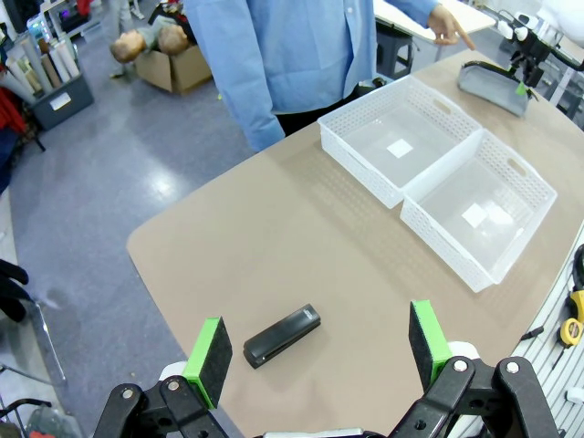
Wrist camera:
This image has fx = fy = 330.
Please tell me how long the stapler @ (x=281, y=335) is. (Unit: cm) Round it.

12 cm

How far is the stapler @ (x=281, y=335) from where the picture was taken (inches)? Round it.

17 in

